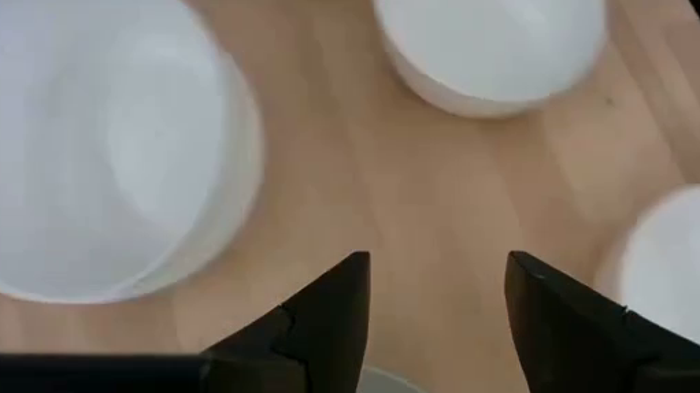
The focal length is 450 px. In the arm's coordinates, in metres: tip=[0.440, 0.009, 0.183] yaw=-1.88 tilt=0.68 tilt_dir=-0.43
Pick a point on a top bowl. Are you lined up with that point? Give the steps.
Top bowl: pixel (492, 8)
Going straight down, the gripper lands at: (390, 314)
Offset right in the image ≈ 0.080 m
Offset up in the image ≈ 0.236 m
Image right, in the arm's axes = (cos(yaw), sin(yaw)) = (cos(-1.88), sin(-1.88)) = (-0.304, -0.953)
Image up, in the arm's axes = (-sin(yaw), cos(yaw)) = (0.953, -0.304)
Move = offset right * image right + offset up * image up = 0.080 * (-0.304, -0.953) + 0.236 * (0.953, -0.304) = (0.201, -0.148) m
Goal = tip + move = (0.440, 0.009) + (0.201, -0.148) = (0.641, -0.139) m
Length of the move = sqrt(0.201^2 + (-0.148)^2) = 0.250 m
Lined up (within 0.02 m)? 0.250 >= 0.02, so no
